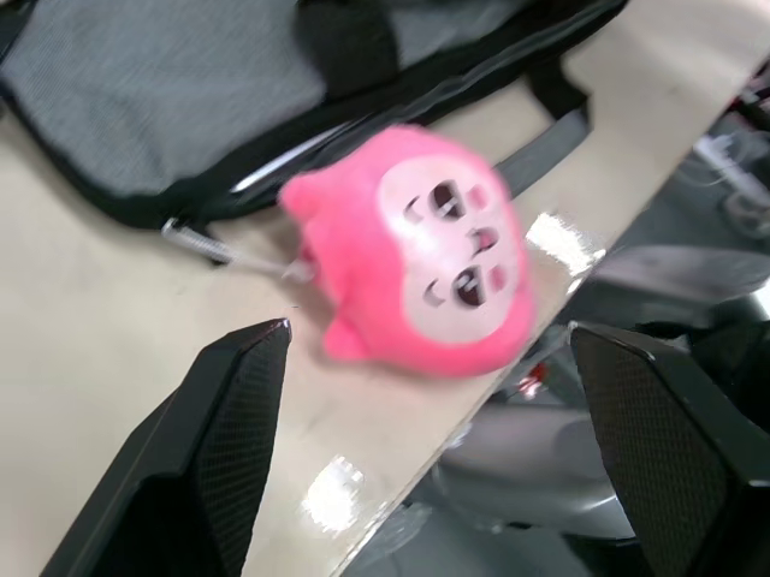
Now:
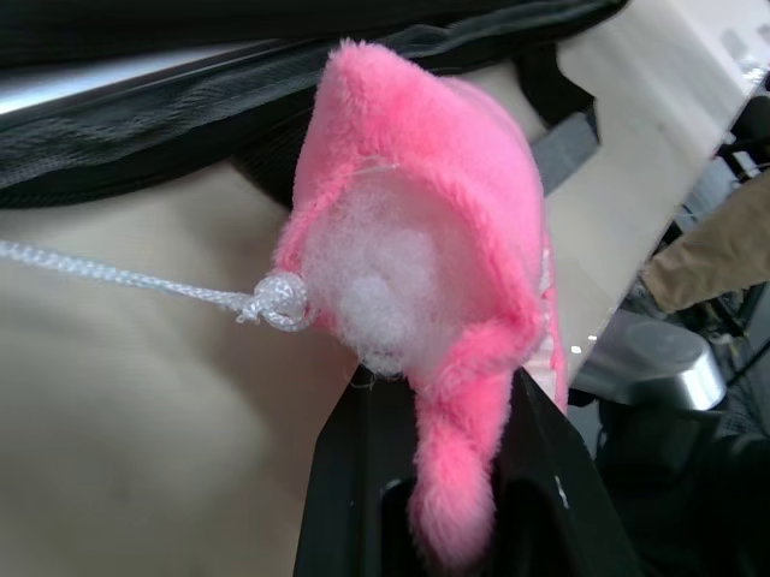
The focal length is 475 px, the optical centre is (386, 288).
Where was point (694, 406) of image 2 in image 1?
[767, 317]
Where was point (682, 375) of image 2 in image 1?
[754, 294]
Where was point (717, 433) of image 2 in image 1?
out of view
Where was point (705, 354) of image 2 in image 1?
out of view
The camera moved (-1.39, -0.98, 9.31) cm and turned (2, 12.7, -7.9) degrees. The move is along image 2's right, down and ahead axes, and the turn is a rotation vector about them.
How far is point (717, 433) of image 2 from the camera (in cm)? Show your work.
Same point in image 1: out of view, so can't triangulate
Depth by eye ≈ 29.3 cm
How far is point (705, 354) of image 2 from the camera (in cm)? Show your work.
Same point in image 1: out of view, so can't triangulate
Depth by eye ≈ 37.2 cm
